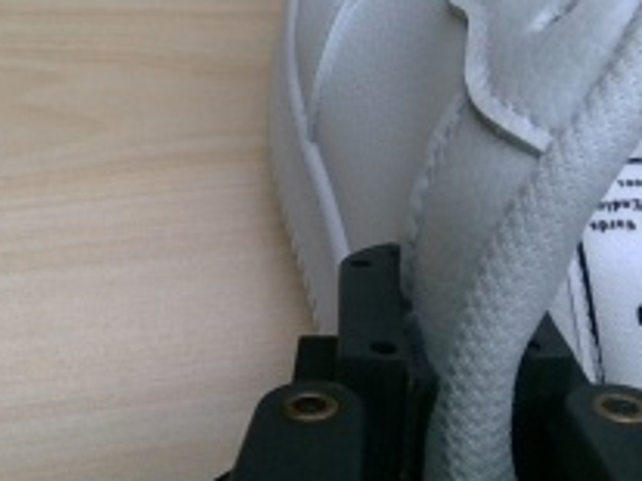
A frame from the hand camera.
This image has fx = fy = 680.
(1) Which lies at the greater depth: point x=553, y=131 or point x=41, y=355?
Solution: Point x=41, y=355
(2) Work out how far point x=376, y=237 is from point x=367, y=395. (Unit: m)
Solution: 0.046 m
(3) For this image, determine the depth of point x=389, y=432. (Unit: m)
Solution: 0.079 m
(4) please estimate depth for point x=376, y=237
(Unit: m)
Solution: 0.120 m
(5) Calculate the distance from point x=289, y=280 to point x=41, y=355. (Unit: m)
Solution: 0.063 m
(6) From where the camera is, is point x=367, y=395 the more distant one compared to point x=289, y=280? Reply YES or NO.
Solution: NO
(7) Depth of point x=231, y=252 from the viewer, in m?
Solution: 0.186 m
